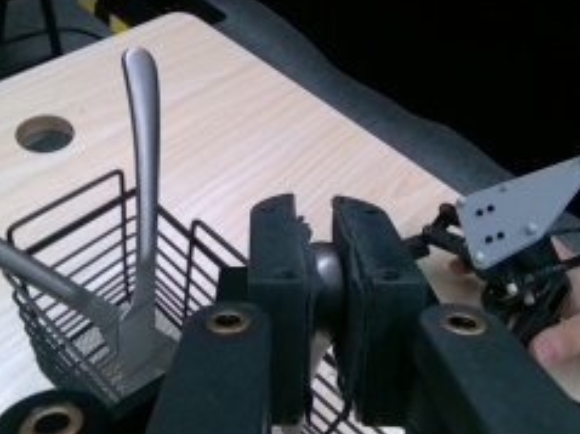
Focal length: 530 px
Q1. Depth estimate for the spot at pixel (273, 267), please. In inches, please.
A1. ~3.2 in

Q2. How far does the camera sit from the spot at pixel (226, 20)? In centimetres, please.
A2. ~157.6 cm

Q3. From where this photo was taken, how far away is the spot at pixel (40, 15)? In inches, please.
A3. ~61.7 in

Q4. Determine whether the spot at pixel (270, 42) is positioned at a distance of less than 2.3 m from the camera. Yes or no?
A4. Yes

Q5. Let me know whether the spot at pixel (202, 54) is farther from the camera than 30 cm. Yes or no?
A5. Yes

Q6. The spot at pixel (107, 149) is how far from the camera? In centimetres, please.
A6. ~46.4 cm

